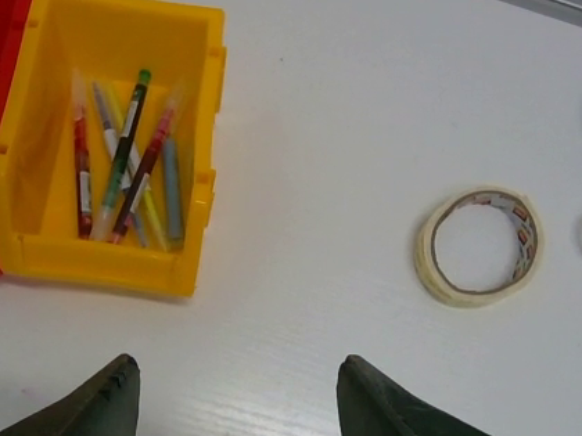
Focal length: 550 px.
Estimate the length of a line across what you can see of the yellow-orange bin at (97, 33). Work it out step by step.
Physical size: about 11.8 cm
Edges: (1, 124), (209, 154)
Size in the image = sqrt((209 - 1)^2 + (154 - 124)^2) = 210 px
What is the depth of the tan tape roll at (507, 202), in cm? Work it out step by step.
Physical size: about 7.9 cm
Edges: (453, 198), (502, 297)
Size in the image = sqrt((502 - 453)^2 + (297 - 198)^2) = 110 px
Depth = focal length * physical size / size in the image = 550 * 7.9 / 110 = 39.5 cm
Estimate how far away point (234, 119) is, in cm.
41.5
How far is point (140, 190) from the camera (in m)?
0.361
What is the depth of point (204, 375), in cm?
35.6
